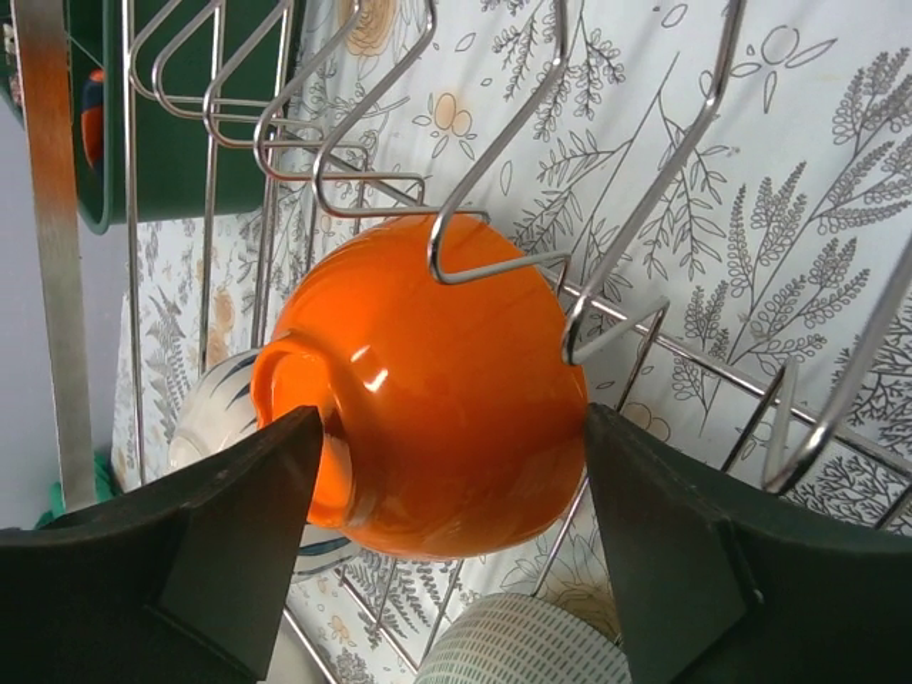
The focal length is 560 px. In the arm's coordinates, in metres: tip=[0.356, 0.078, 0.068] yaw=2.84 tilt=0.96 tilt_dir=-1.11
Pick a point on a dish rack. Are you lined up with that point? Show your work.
Dish rack: pixel (39, 34)
Where the gripper would land if lowered vertically: (451, 420)
Offset right in the picture ≈ -0.125 m
Offset up in the picture ≈ 0.108 m
Picture right, in the arm's axes = (cos(yaw), sin(yaw)) = (cos(2.84), sin(2.84)) = (-0.955, 0.297)
Picture up, in the arm's axes = (-sin(yaw), cos(yaw)) = (-0.297, -0.955)
Move = offset right · picture right + offset up · picture up = -0.125 · (-0.955, 0.297) + 0.108 · (-0.297, -0.955) = (0.087, -0.140) m
New position = tip + move = (0.356, 0.078) + (0.087, -0.140) = (0.443, -0.062) m
Length of the move = √(0.087² + (-0.140)²) = 0.165 m
Lined up (within 0.02 m)? 0.165 ≥ 0.02, so no
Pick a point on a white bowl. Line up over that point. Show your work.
White bowl: pixel (217, 419)
Where the gripper would land if lowered vertically: (451, 420)
Offset right in the picture ≈ -0.114 m
Offset up in the picture ≈ -0.026 m
Picture right, in the arm's axes = (cos(yaw), sin(yaw)) = (cos(2.84), sin(2.84)) = (-0.955, 0.297)
Picture up, in the arm's axes = (-sin(yaw), cos(yaw)) = (-0.297, -0.955)
Move = offset right · picture right + offset up · picture up = -0.114 · (-0.955, 0.297) + (-0.026) · (-0.297, -0.955) = (0.117, -0.009) m
New position = tip + move = (0.356, 0.078) + (0.117, -0.009) = (0.473, 0.069) m
Length of the move = √(0.117² + (-0.009)²) = 0.117 m
Lined up to begin with (within 0.02 m)? 0.117 ≥ 0.02, so no
